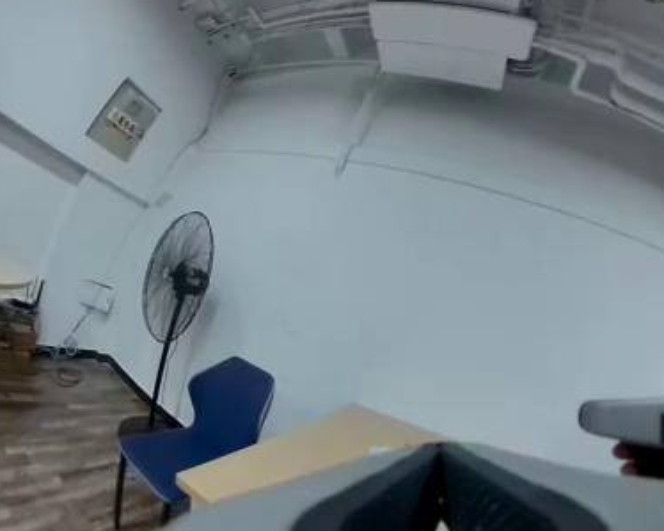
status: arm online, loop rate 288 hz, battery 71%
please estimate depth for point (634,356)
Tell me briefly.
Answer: About 27.9 inches from the camera.
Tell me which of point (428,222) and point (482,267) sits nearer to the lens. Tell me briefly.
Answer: The nearer one is point (482,267).
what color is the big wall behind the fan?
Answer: white
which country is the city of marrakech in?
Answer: marrakech is in morocco.
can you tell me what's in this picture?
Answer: a tilted view of a room with white walls, a black standing fan, a blue chair, a light wood table and a wood-look floor, with dark gripper parts at the bottom edge.
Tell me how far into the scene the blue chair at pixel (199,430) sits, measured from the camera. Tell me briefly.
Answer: Close to 41.2 inches.
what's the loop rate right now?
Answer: 288 hz
